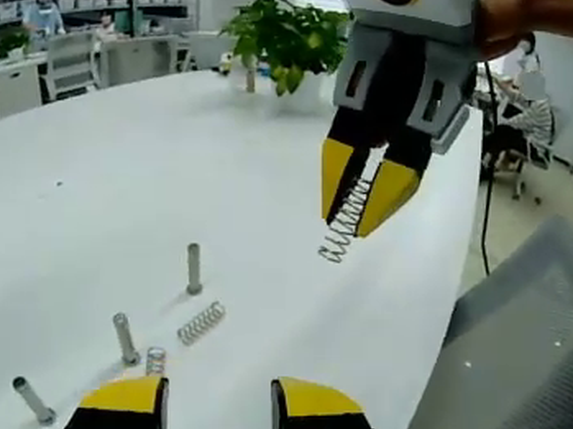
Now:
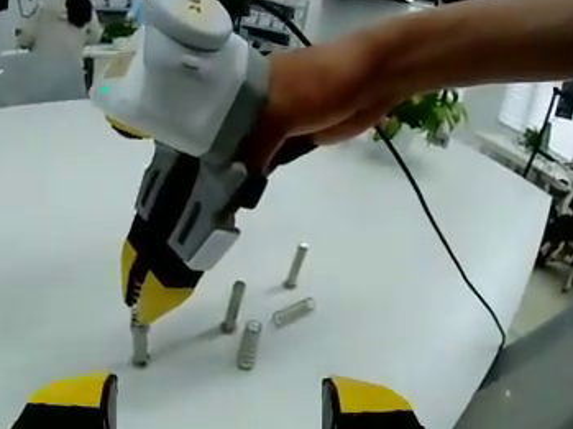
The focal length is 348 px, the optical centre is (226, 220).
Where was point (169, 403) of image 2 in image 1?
out of view
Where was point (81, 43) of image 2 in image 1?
out of view
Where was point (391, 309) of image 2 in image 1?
[318, 287]
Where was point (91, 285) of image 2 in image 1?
out of view
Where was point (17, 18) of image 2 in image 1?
out of view
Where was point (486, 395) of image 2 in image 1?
[450, 359]
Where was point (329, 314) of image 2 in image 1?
[244, 313]
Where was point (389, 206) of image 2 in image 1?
[303, 163]
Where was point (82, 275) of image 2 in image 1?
out of view
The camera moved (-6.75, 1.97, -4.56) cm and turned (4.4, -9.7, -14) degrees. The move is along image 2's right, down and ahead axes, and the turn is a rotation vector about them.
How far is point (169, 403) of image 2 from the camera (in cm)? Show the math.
In image 1: out of view, so can't triangulate
Depth ≈ 24.8 cm
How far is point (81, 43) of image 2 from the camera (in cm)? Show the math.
In image 1: out of view, so can't triangulate
Depth ≈ 217.9 cm
